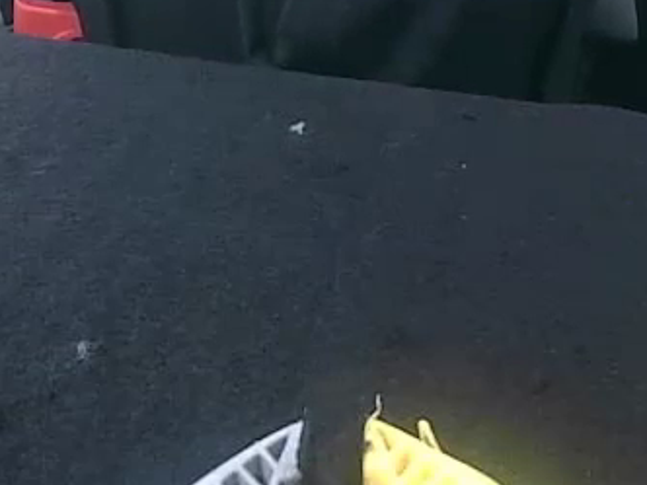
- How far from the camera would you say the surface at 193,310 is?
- 0.302 m
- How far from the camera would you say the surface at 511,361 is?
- 0.279 m
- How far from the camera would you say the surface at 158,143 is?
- 0.391 m
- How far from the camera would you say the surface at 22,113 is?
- 0.411 m
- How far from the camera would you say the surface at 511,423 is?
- 0.258 m
